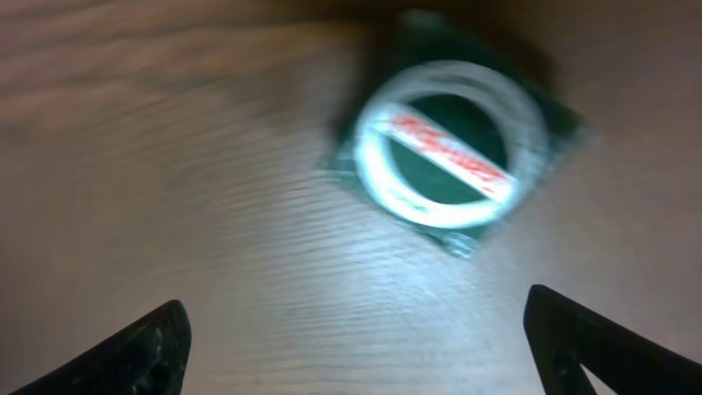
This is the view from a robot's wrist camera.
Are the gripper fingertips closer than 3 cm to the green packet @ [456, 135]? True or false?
false
